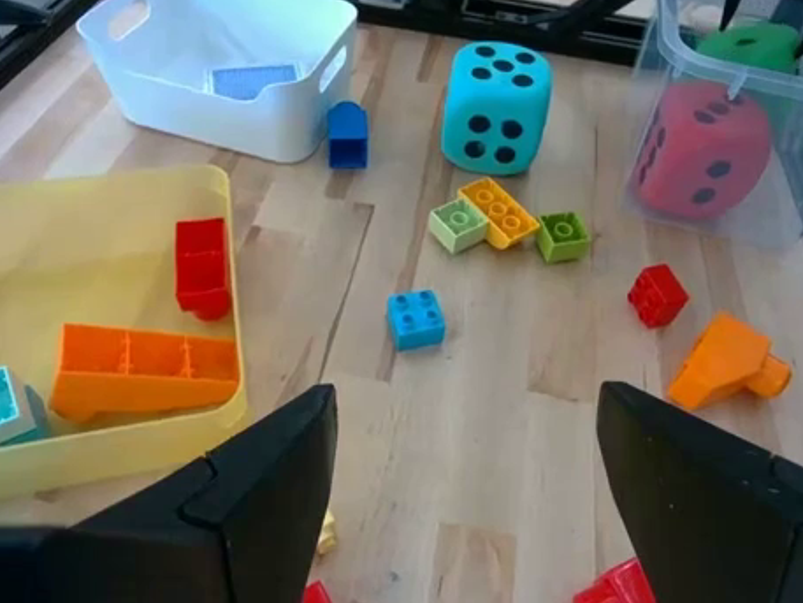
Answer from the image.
Would shifting the teal die at pixel <499, 83> a little to the left in the picture bring it closer to the red block at pixel <656, 297> there?
(A) no
(B) yes
=> (A) no
If the picture were reflected across its vertical centre line, is the blue block at pixel <413, 315> then to the right or left of the red block at pixel <656, 297>?
(A) right
(B) left
=> (A) right
